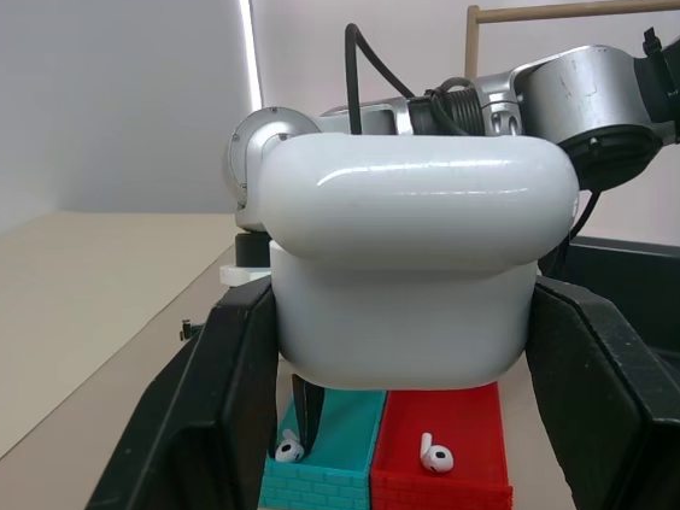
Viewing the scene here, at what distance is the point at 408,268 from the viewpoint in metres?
0.079

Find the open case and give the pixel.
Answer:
(402, 277)

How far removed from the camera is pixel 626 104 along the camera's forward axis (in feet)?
0.821

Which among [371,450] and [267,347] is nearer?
[267,347]

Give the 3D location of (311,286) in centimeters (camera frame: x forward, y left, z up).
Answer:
(8.6, 0.5, -0.6)

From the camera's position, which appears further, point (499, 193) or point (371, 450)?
point (371, 450)

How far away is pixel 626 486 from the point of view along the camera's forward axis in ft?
0.203

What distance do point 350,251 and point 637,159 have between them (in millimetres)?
254

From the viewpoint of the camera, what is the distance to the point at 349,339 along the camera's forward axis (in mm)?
90

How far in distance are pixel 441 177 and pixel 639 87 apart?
0.822ft

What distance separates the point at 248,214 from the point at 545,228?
215 mm

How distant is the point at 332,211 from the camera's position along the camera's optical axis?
7.3 centimetres

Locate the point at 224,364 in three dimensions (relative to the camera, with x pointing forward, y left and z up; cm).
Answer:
(6.8, 1.7, -1.6)

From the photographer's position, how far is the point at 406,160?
0.245 feet

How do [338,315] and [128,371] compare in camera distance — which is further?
[128,371]

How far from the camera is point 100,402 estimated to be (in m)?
0.317

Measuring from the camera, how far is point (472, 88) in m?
0.274

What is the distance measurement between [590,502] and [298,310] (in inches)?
2.22
